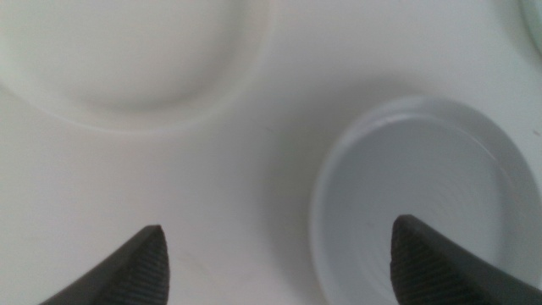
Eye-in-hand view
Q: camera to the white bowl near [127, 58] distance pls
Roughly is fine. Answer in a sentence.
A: The z-distance from the camera to the white bowl near [127, 58] is 240 mm.
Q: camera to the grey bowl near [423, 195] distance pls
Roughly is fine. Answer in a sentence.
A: The z-distance from the camera to the grey bowl near [423, 195] is 279 mm.
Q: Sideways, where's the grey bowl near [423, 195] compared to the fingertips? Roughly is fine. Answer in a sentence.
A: With respect to the gripper tips, the lateral displacement of the grey bowl near [423, 195] is 106 mm to the right.
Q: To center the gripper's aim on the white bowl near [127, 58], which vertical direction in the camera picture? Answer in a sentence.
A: In the gripper's camera frame, the direction toward the white bowl near [127, 58] is up.
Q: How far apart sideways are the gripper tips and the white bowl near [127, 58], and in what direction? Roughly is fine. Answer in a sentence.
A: The sideways correction needed to align the end effector with the white bowl near [127, 58] is 93 mm to the left.
